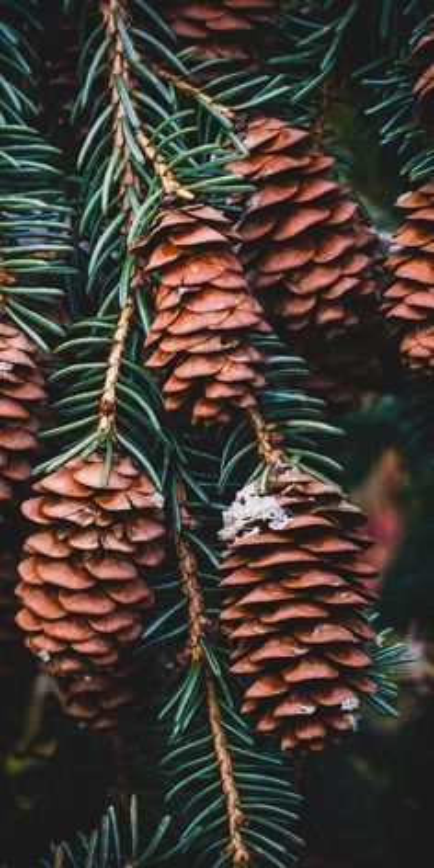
<question>Pick the nearer of the spot at [135, 11] and the spot at [331, 648].</question>
<answer>I'd say the spot at [331, 648].</answer>
<question>Can you measure the spot at [234, 738] to the pine cone at [298, 607]?</question>
<answer>Approximately 6.2cm.</answer>
<question>Is the separation between the spot at [234, 738] and the camera under 30cm? (Y/N)</question>
<answer>N</answer>
